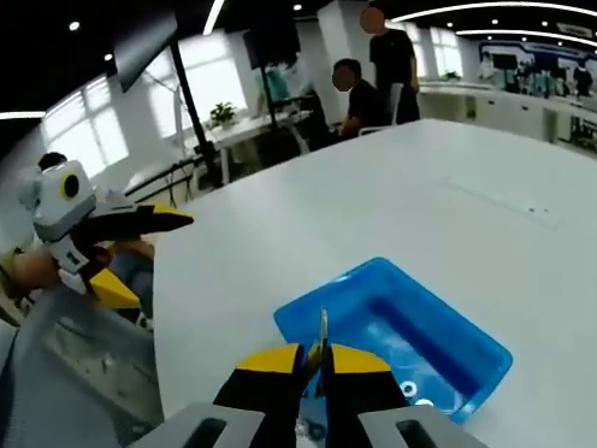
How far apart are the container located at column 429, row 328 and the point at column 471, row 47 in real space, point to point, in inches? Approximately 290.2 in.
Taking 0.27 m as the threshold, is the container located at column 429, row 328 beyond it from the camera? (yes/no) no
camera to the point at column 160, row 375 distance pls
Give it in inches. Somewhere near 9.0 in.
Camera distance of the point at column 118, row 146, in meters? Close to 3.235 m.
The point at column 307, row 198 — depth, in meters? Somewhere near 0.533 m.
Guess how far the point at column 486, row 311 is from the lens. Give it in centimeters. Around 20.2 cm.
